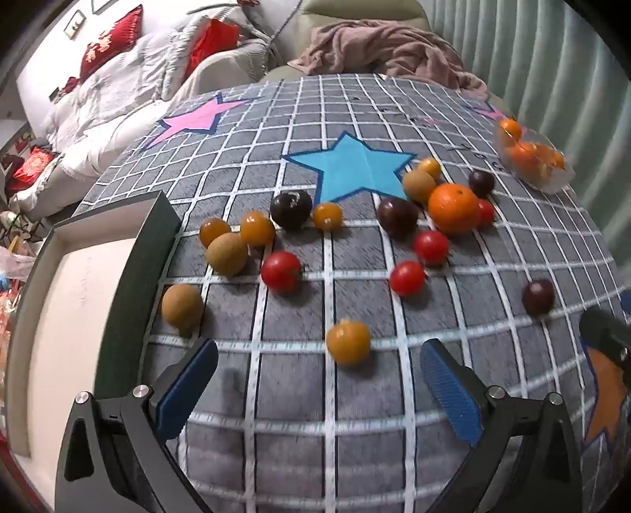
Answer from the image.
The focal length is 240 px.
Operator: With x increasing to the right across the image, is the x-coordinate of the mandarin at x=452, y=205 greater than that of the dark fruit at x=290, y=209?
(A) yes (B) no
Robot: (A)
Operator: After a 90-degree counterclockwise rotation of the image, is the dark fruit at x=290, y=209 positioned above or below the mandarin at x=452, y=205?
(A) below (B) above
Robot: (A)
